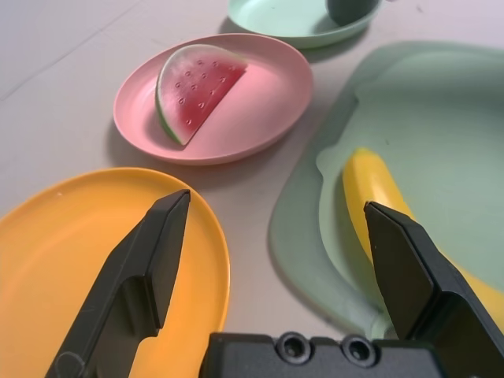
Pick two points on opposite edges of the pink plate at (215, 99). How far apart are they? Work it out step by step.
Physical size ~ 19.6 cm
Edges: (115, 125), (312, 75)
Apparent size = sqrt((312 - 115)**2 + (125 - 75)**2) = 203 px
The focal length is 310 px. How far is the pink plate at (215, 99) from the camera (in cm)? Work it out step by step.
Depth = focal length * physical size / apparent size = 310 * 19.6 / 203 = 29.9 cm
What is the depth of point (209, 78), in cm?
31.7
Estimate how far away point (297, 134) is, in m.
0.291
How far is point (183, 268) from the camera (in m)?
0.226
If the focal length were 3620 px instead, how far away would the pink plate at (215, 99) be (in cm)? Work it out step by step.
Depth = focal length * physical size / apparent size = 3620 * 19.6 / 203 = 349.5 cm
